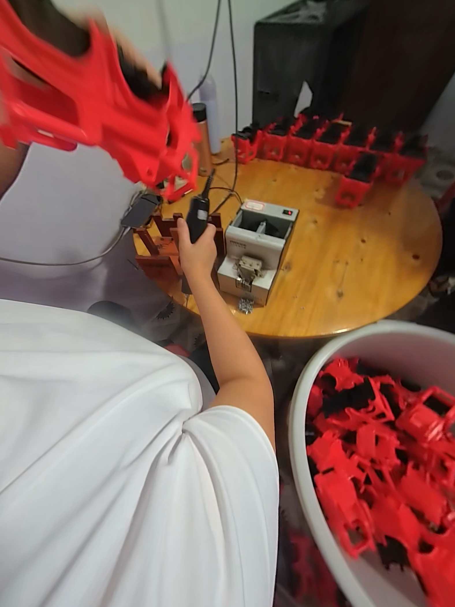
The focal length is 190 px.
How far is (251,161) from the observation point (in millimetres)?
807

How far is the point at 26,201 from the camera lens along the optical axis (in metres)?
0.50

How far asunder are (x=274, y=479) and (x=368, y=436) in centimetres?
55.2

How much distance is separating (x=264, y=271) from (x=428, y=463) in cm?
67.6

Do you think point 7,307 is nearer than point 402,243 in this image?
Yes

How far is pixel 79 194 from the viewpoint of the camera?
0.63 meters

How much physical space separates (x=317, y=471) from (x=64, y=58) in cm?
78.1

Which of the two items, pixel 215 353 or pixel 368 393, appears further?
pixel 368 393

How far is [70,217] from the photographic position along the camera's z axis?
65.7cm

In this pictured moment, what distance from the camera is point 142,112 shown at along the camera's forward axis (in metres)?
0.19

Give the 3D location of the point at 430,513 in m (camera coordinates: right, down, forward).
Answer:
(0.469, 0.485, 0.449)

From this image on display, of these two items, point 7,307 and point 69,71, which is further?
point 7,307

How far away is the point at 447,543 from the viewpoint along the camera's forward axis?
1.328ft

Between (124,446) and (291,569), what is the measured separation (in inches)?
43.27

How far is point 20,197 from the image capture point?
1.587 feet

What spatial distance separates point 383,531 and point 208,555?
67.5 cm

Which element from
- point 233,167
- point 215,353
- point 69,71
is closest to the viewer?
point 69,71

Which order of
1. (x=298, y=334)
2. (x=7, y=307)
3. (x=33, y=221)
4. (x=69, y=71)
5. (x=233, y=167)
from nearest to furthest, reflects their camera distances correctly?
(x=69, y=71), (x=7, y=307), (x=298, y=334), (x=33, y=221), (x=233, y=167)

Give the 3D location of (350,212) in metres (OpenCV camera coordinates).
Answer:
(0.388, -0.287, 0.616)

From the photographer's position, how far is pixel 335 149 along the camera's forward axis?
0.66 metres

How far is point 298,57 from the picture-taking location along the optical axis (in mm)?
846

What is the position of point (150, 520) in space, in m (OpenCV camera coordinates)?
(-0.035, 0.097, 0.087)

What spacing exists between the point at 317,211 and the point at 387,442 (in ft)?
2.26
